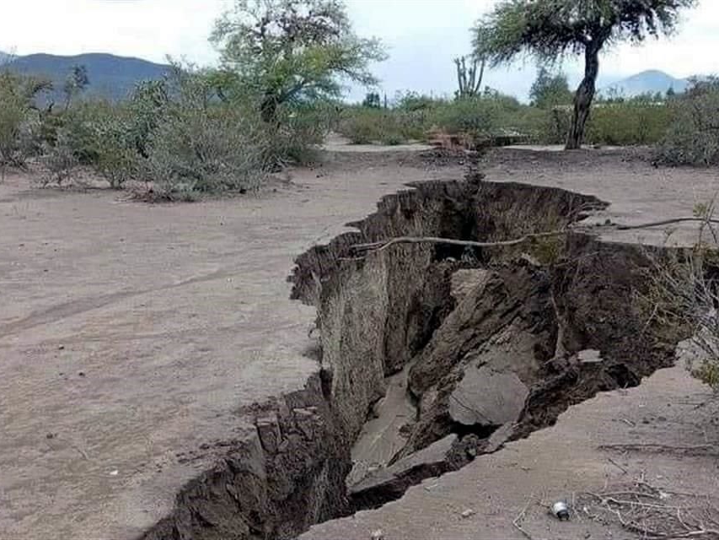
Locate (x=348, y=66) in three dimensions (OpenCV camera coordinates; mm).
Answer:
(-284, -5248, 23499)

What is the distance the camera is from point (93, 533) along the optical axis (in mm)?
3429

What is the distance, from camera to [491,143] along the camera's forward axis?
25.1 m

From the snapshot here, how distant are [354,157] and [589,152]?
582 cm

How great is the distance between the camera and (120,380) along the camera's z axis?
5.19 m

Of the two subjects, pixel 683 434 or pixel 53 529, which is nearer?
pixel 53 529

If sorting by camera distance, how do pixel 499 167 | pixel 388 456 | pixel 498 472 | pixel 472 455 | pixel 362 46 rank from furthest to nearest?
pixel 362 46 > pixel 499 167 > pixel 388 456 > pixel 472 455 > pixel 498 472

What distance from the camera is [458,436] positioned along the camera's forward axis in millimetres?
8034

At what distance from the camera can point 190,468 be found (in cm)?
403

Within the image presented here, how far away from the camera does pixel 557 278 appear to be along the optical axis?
10404 mm

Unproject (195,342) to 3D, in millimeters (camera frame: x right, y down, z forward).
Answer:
(-1083, 475, 5984)

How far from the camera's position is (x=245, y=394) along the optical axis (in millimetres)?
4934

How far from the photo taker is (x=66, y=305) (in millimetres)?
6982

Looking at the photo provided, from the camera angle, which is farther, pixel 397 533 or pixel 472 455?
pixel 472 455

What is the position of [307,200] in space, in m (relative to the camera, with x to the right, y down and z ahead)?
(-0.83, -1.10, 14.47)

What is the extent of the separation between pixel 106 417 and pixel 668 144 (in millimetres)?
17387

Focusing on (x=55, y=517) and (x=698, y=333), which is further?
(x=698, y=333)

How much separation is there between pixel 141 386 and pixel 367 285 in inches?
252

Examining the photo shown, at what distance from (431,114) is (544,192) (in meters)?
19.6

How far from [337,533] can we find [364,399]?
6.53m

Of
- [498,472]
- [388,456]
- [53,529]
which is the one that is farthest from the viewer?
[388,456]

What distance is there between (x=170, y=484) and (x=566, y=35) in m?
19.2

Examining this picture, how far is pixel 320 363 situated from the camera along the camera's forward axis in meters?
5.88
